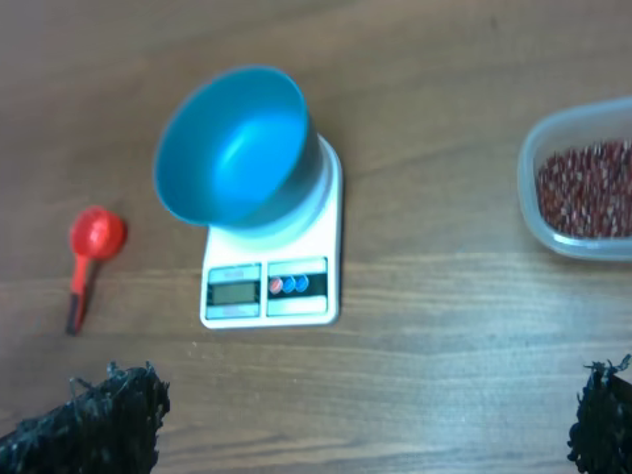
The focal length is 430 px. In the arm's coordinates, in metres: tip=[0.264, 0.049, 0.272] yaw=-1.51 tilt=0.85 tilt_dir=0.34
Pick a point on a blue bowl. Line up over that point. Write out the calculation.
Blue bowl: pixel (238, 145)
Where the gripper would land: (482, 401)
Error right in the image ≈ -0.237 m
Error up in the image ≈ 0.260 m
Image right, in the arm's axes = (cos(yaw), sin(yaw)) = (cos(-1.51), sin(-1.51)) = (0.061, -0.998)
Image up, in the arm's axes = (-sin(yaw), cos(yaw)) = (0.998, 0.061)
Move = error right · image right + error up · image up = -0.237 · (0.061, -0.998) + 0.260 · (0.998, 0.061) = (0.245, 0.252) m
Target = tip + move = (0.264, 0.049) + (0.245, 0.252) = (0.509, 0.301) m
Distance to move = √(0.245² + 0.252²) = 0.351 m
Already lined up (within 0.02 m)? 0.351 ≥ 0.02, so no
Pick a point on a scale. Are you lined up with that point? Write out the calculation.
Scale: pixel (270, 263)
Where the gripper would land: (482, 401)
Error right in the image ≈ -0.197 m
Error up in the image ≈ 0.128 m
Image right, in the arm's axes = (cos(yaw), sin(yaw)) = (cos(-1.51), sin(-1.51)) = (0.061, -0.998)
Image up, in the arm's axes = (-sin(yaw), cos(yaw)) = (0.998, 0.061)
Move = error right · image right + error up · image up = -0.197 · (0.061, -0.998) + 0.128 · (0.998, 0.061) = (0.116, 0.204) m
Target = tip + move = (0.264, 0.049) + (0.116, 0.204) = (0.380, 0.253) m
Distance to move = √(0.116² + 0.204²) = 0.235 m
Lined up (within 0.02 m)? 0.235 ≥ 0.02, so no
